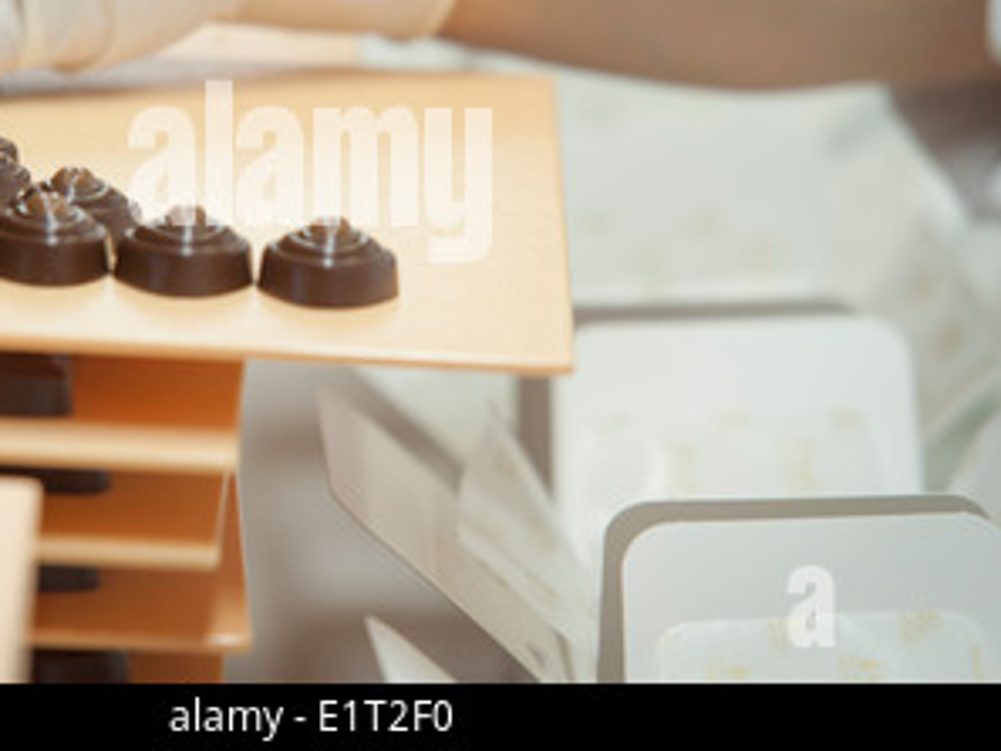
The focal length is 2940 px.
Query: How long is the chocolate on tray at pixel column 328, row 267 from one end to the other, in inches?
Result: 1.2 inches.
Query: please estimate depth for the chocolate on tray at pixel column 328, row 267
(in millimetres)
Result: 642 millimetres.
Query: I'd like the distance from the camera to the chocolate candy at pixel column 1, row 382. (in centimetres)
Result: 62.1 centimetres.
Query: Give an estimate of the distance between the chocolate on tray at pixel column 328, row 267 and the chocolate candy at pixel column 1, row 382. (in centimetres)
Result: 7.6 centimetres.
